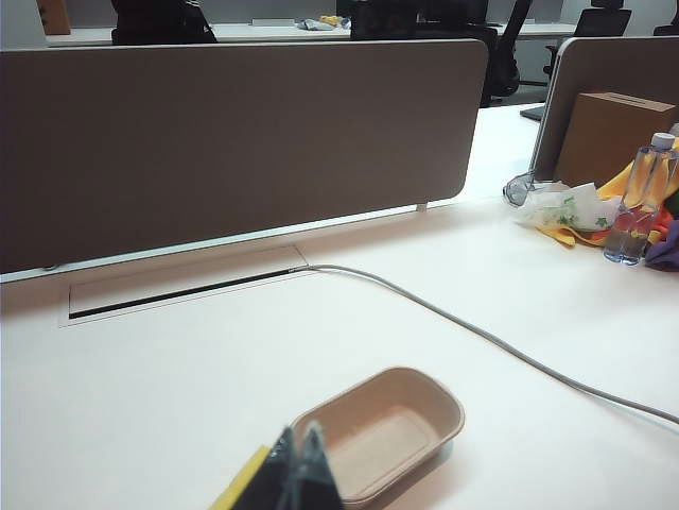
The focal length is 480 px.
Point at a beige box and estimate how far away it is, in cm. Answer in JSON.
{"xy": [389, 422], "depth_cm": 56.0}
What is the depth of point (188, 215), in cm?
82.5
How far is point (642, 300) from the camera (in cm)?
80.8
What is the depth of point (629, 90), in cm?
110.6
